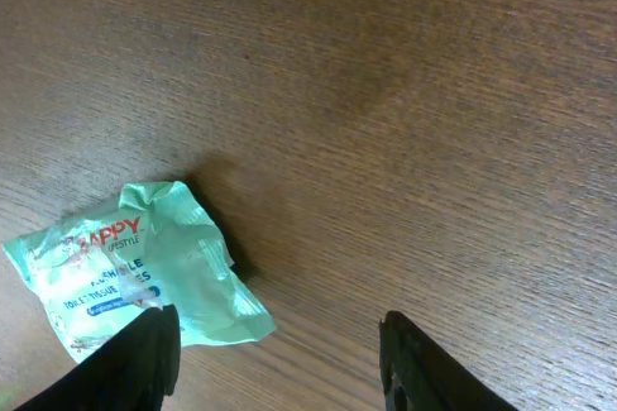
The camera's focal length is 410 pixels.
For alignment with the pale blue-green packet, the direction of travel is left.
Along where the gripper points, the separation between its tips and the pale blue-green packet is sixty-one millimetres.
